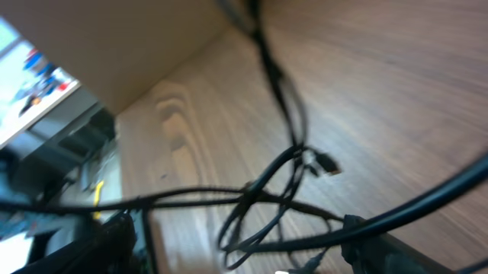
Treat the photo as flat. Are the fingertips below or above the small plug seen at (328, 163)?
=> Below.
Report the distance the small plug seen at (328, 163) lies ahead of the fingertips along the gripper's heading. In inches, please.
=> 9.1
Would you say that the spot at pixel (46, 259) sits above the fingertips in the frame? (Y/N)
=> N.
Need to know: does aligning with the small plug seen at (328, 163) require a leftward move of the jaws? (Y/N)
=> N.
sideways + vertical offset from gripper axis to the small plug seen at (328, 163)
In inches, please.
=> right by 4.8 and down by 4.3
